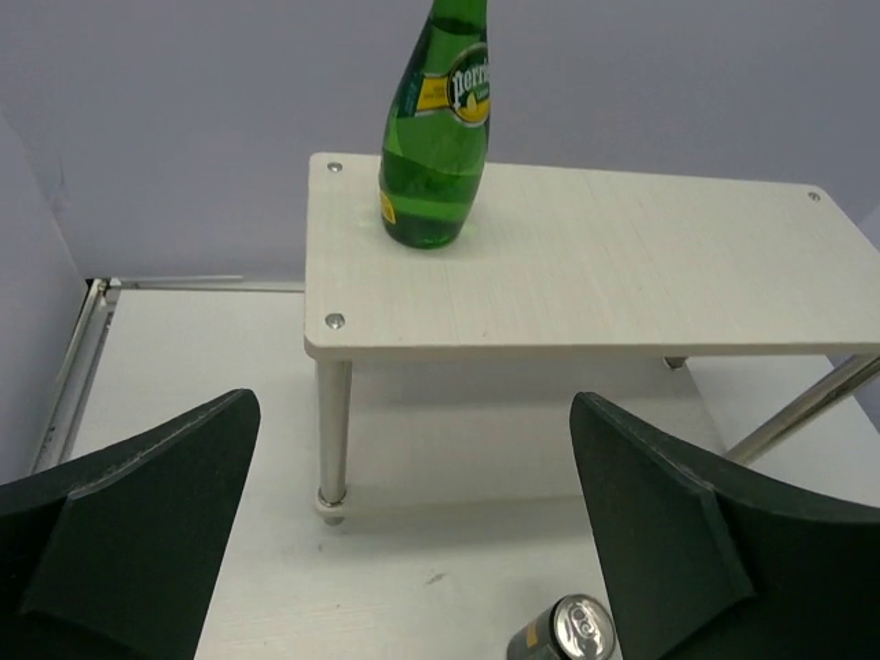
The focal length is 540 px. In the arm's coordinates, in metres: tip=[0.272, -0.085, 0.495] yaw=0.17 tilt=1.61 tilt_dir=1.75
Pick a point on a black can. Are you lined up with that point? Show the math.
Black can: at (575, 629)
Going straight down, the gripper lands at: (379, 567)
Offset right in the picture ≈ 0.170 m
Offset up in the picture ≈ 0.025 m (as if seen from straight overhead; perspective puts the point's pixel below the landing spot)
Picture right, in the arm's axes = (cos(yaw), sin(yaw)) = (cos(0.17), sin(0.17)) = (0.986, 0.169)
Picture up, in the arm's axes = (-sin(yaw), cos(yaw)) = (-0.169, 0.986)
Move = offset right * picture right + offset up * picture up = 0.170 * (0.986, 0.169) + 0.025 * (-0.169, 0.986) = (0.163, 0.053) m
Target = tip + move = (0.272, -0.085) + (0.163, 0.053) = (0.435, -0.032) m
Distance to move = sqrt(0.163^2 + 0.053^2) = 0.171 m
Lined up (within 0.02 m)? 0.171 >= 0.02, so no
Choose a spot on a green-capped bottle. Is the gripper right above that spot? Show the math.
Green-capped bottle: at (435, 143)
Going straight down, the gripper lands at: (379, 567)
Offset right in the picture ≈ 0.010 m
Offset up in the picture ≈ 0.203 m
Picture right, in the arm's axes = (cos(yaw), sin(yaw)) = (cos(0.17), sin(0.17)) = (0.986, 0.169)
Picture up, in the arm's axes = (-sin(yaw), cos(yaw)) = (-0.169, 0.986)
Move = offset right * picture right + offset up * picture up = 0.010 * (0.986, 0.169) + 0.203 * (-0.169, 0.986) = (-0.024, 0.202) m
Target = tip + move = (0.272, -0.085) + (-0.024, 0.202) = (0.248, 0.117) m
Distance to move = sqrt((-0.024)^2 + 0.202^2) = 0.203 m
Lined up (within 0.02 m)? 0.203 >= 0.02, so no
